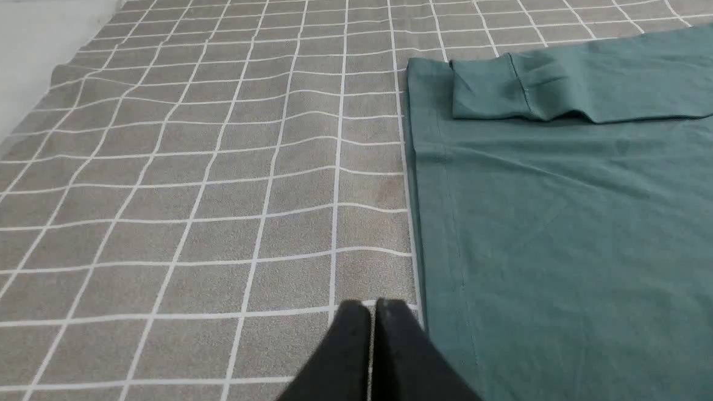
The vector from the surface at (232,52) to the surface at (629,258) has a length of 40.9 cm.
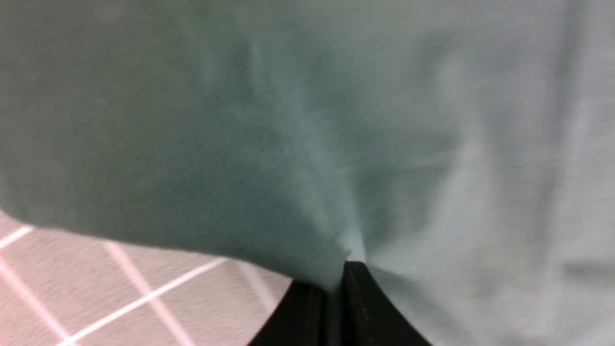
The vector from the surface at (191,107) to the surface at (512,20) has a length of 11.1 cm.
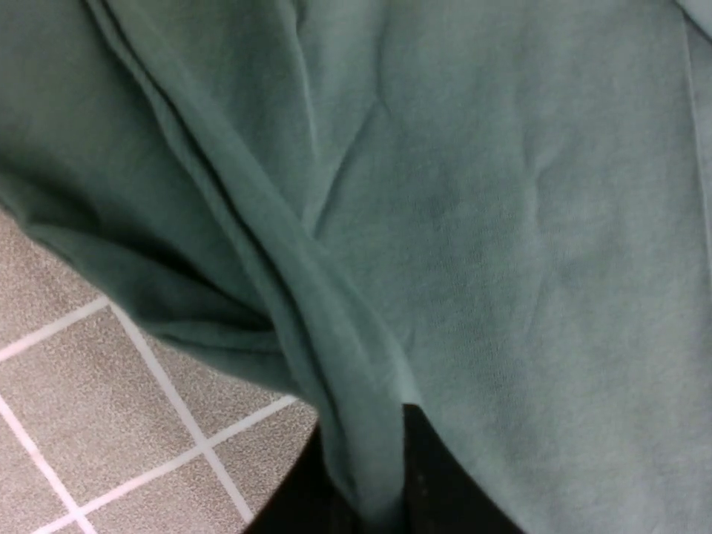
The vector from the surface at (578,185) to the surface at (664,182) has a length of 2.6 cm.
